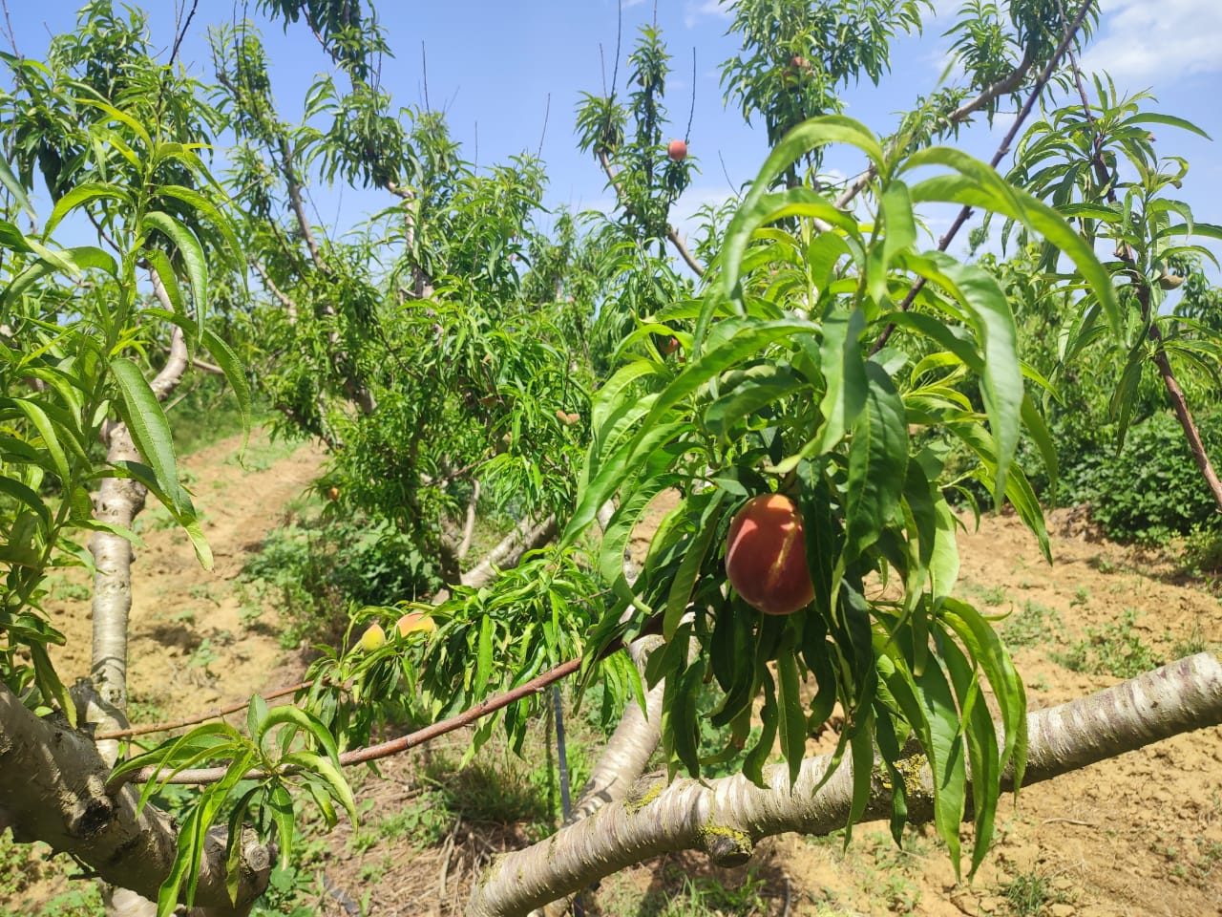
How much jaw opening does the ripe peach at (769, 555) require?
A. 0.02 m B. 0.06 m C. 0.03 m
B

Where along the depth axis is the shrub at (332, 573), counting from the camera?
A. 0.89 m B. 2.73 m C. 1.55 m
B

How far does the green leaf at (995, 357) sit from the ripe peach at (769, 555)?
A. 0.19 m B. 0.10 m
A

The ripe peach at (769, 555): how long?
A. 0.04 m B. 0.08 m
B

